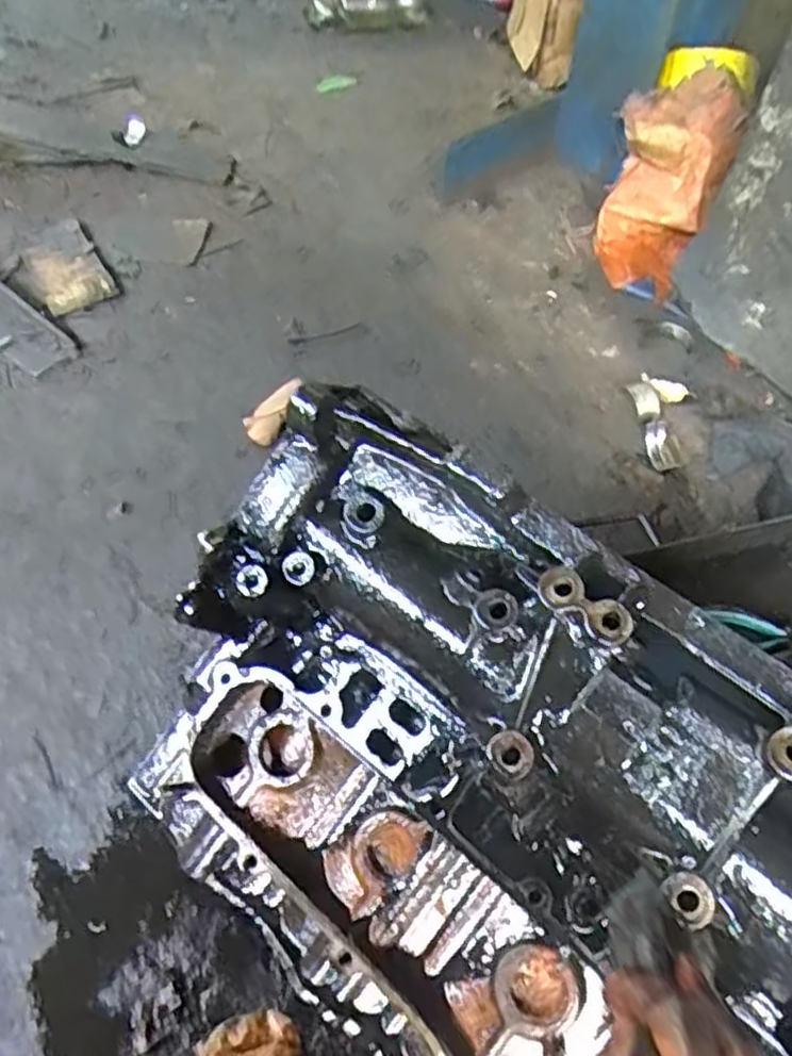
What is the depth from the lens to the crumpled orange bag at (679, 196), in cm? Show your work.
Edge pixels: (707, 64), (632, 285)
Actual size across the line of sight: about 36.3 cm
Apparent size = sqrt((707 - 632)^2 + (285 - 64)^2) = 233 px
Focal length: about 760 px
Depth = focal length * actual size / apparent size = 760 * 36.3 / 233 = 118.4 cm
